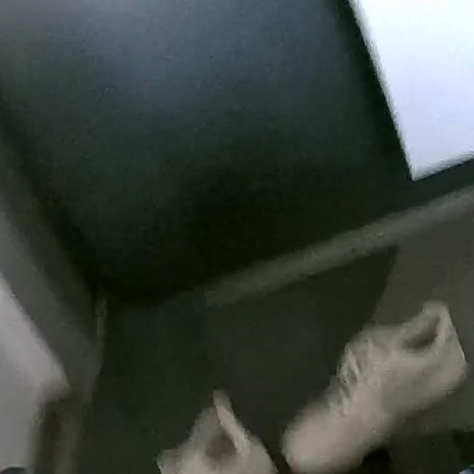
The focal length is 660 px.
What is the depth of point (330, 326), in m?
1.053
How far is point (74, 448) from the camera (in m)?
1.029
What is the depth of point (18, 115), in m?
1.076
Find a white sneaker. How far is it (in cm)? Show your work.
Location: (400, 369)
Edge pixels: (285, 455), (453, 325)
Size in the image = sqrt((453 - 285)^2 + (455 - 325)^2) = 212 px
Real size ≈ 27.1 cm
Distance from the camera = focal length * real size / size in the image = 660 * 27.1 / 212 = 84.4 cm
